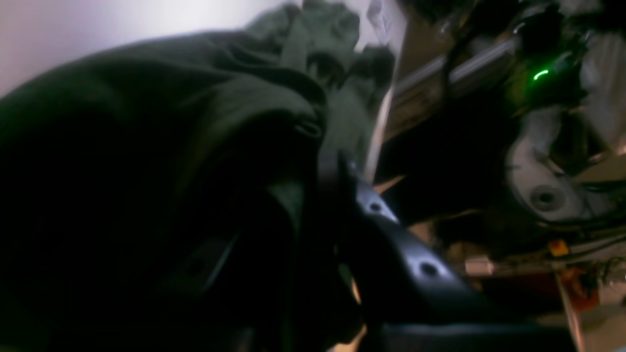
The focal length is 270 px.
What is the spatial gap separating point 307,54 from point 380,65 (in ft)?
0.461

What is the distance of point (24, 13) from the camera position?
0.131m

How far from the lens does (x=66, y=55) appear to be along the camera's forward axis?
13.9 centimetres

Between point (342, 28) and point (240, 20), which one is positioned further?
point (342, 28)

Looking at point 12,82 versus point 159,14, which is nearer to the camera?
point 12,82

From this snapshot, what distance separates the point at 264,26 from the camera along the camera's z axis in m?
0.262

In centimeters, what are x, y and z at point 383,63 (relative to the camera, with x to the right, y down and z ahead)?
(9.6, -16.8, 38.7)

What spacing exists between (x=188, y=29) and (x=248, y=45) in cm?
4.6

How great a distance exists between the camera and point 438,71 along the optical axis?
0.745 m

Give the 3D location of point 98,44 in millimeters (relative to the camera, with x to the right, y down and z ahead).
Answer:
(-128, -78, 152)

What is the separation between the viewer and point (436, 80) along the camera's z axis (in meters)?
0.766

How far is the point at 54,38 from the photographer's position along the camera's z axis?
0.138m

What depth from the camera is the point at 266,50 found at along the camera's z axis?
0.251m

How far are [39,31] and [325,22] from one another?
0.942ft

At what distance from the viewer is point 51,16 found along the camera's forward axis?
0.140 metres

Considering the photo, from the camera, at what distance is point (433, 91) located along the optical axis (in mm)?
796

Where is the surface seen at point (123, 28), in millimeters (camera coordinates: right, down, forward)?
(-123, -95, 166)

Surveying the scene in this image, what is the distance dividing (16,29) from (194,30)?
10.3 centimetres

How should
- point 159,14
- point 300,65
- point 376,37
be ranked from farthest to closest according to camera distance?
point 376,37 > point 300,65 > point 159,14

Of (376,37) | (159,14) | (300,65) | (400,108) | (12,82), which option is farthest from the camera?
(400,108)

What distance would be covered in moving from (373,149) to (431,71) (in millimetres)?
545

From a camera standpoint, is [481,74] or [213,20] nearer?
[213,20]

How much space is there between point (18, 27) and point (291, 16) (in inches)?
9.34
